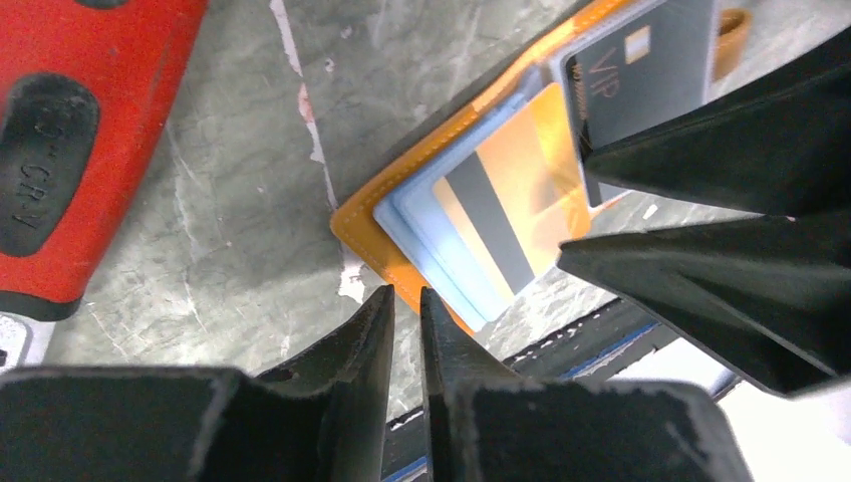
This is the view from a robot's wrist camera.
<question>How far away along the pointing direction is the black VIP credit card @ (639, 74) from the gripper fingertips? Answer in centimeters. Digits only.</question>
<answer>6.8</answer>
<question>To grab the black VIP credit card @ (639, 74), do I steer left or right?</question>
<answer>right</answer>
